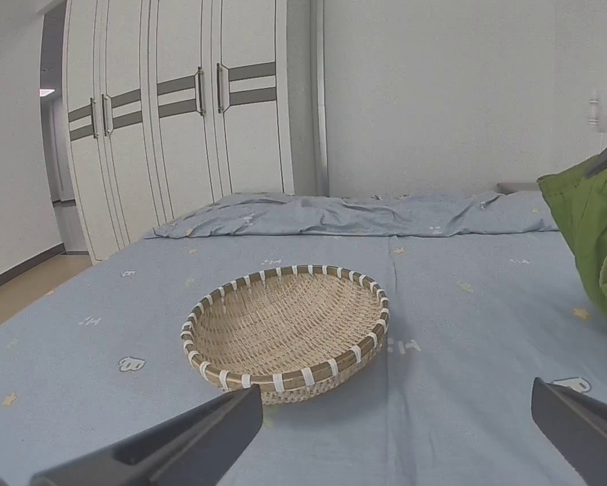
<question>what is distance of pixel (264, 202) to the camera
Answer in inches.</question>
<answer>47.8 inches</answer>
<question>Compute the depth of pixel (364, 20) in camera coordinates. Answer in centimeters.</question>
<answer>156.0 centimeters</answer>
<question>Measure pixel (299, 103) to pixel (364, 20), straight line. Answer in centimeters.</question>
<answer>73.4 centimeters</answer>
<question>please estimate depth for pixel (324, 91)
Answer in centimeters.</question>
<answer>175.6 centimeters</answer>
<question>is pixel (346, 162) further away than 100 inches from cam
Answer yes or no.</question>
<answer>no</answer>
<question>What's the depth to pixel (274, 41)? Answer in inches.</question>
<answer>49.9 inches</answer>
